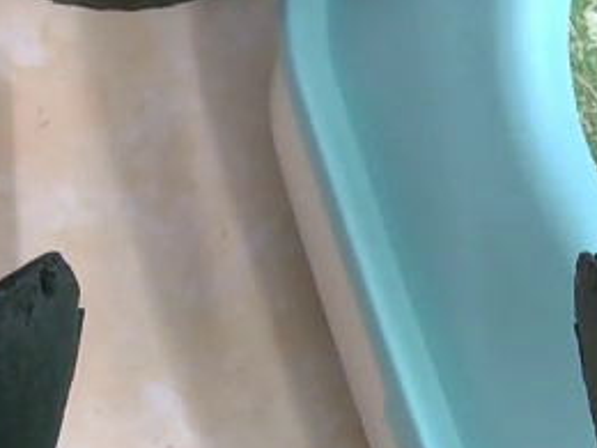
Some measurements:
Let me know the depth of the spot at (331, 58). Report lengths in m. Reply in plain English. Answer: The z-distance from the camera to the spot at (331, 58) is 0.27 m.
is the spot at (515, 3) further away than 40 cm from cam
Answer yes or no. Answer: no
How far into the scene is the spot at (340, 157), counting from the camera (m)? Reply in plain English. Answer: The spot at (340, 157) has a depth from the camera of 0.27 m.
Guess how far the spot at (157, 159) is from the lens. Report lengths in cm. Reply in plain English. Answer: Along the camera's viewing axis, the spot at (157, 159) is 34 cm out.
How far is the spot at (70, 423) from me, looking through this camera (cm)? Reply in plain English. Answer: The range from the camera to the spot at (70, 423) is 31 cm.
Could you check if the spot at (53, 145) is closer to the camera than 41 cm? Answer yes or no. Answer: yes
